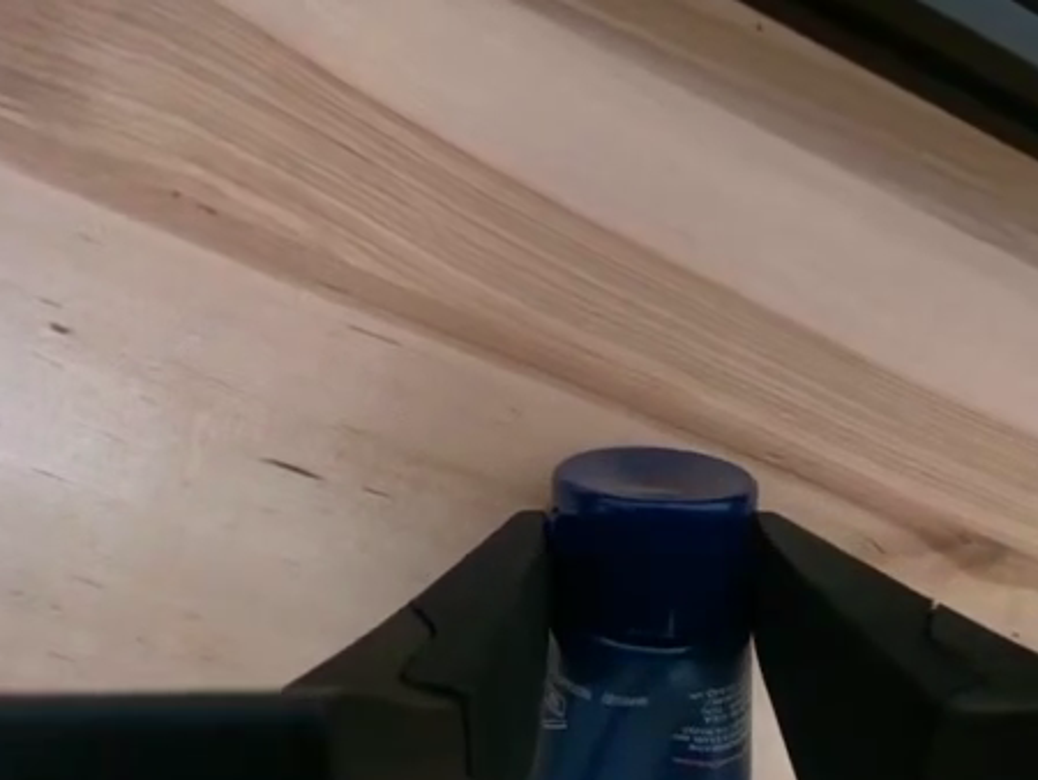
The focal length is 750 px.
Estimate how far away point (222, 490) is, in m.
0.112
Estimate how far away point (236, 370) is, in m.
0.111
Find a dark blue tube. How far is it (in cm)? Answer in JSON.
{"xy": [647, 716], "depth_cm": 9.7}
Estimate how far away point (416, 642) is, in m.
0.067
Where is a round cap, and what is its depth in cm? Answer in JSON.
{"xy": [651, 504], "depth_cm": 9.4}
